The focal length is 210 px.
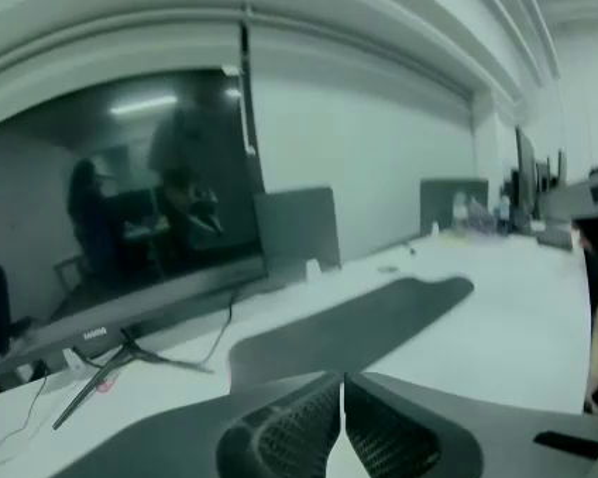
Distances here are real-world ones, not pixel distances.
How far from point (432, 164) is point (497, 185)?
0.810 meters

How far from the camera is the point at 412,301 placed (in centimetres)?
37.2

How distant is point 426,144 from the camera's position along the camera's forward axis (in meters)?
1.138

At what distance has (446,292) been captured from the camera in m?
0.369

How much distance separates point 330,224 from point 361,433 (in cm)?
51.5

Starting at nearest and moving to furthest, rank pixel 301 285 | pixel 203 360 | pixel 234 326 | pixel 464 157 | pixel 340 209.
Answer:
pixel 203 360 → pixel 234 326 → pixel 301 285 → pixel 340 209 → pixel 464 157

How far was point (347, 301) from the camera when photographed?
430 mm

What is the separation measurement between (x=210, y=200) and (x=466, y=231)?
3.134ft

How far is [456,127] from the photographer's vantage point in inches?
50.39

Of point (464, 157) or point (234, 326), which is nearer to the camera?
point (234, 326)

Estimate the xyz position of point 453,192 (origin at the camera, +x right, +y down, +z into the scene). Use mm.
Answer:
(678, -232, 809)

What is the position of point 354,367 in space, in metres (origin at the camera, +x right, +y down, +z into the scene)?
(0.069, 0.170, 0.246)

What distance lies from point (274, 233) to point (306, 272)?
137 mm

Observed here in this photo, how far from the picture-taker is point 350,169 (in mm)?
925

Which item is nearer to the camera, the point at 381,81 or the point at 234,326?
the point at 234,326

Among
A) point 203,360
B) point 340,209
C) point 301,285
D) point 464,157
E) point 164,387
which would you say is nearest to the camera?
point 164,387

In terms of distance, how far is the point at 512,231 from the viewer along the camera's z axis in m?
0.703

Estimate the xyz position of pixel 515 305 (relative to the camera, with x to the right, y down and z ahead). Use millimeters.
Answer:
(399, 114, 262)

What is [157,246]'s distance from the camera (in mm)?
303

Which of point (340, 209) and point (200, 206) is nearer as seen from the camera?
point (200, 206)

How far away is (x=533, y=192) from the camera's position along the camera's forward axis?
0.681 metres

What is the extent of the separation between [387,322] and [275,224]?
0.322 m

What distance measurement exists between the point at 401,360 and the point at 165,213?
15.37 inches
